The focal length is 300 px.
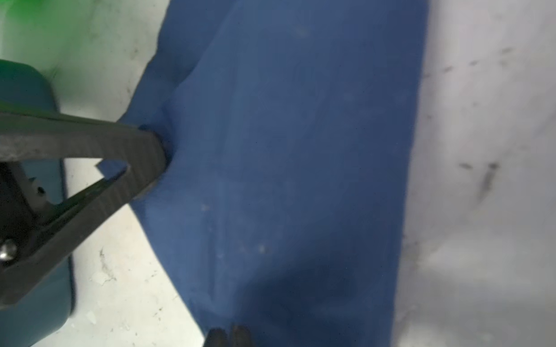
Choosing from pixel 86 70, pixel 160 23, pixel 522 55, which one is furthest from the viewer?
pixel 86 70

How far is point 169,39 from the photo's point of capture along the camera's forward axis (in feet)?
0.442

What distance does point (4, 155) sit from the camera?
3.25 inches

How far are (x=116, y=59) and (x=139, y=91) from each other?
36mm

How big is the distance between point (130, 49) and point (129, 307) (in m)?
0.160

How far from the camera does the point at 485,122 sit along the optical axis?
9.1 centimetres

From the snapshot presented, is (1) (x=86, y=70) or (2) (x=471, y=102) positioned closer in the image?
(2) (x=471, y=102)

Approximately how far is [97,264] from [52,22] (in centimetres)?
18.0

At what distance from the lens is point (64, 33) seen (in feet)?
0.647

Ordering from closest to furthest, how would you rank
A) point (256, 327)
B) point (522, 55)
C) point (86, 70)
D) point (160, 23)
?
point (522, 55) → point (256, 327) → point (160, 23) → point (86, 70)

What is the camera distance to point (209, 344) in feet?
0.268

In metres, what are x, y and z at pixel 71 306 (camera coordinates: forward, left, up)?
(0.250, 0.190, -0.116)

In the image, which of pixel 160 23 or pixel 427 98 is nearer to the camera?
pixel 427 98

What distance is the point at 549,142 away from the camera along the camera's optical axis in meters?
0.086

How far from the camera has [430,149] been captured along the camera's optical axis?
97 mm

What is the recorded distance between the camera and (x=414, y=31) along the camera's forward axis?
0.088 metres

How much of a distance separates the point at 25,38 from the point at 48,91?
72 millimetres

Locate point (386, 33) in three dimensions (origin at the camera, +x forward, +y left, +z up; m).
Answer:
(0.089, -0.028, 0.036)

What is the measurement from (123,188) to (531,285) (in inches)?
5.04

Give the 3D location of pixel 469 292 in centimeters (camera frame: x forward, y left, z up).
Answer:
(9.9, -5.3, -3.2)

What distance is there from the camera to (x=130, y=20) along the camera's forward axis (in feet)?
0.515

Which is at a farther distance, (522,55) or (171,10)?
(171,10)

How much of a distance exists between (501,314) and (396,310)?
1.05 inches
